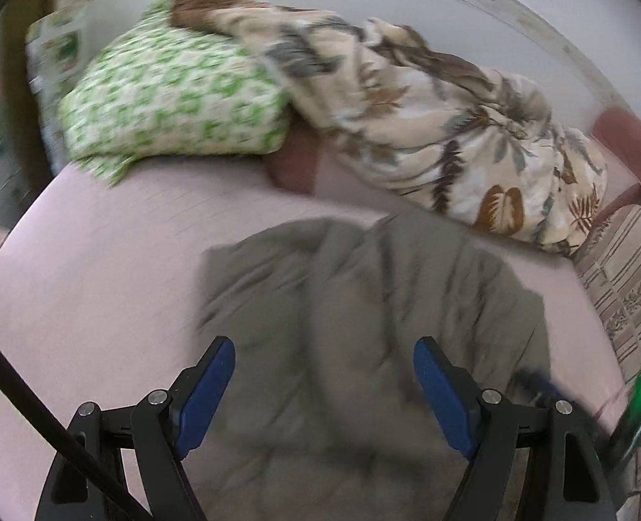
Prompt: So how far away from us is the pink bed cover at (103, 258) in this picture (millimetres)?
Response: 310 mm.

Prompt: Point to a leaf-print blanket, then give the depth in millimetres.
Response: (439, 123), 422 mm

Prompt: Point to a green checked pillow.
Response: (170, 97)

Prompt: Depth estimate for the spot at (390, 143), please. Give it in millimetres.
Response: 426 mm.

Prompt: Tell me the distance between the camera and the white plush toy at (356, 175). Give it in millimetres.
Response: White plush toy not found.

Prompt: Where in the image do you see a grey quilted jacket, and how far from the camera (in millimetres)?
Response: (349, 289), 231 mm

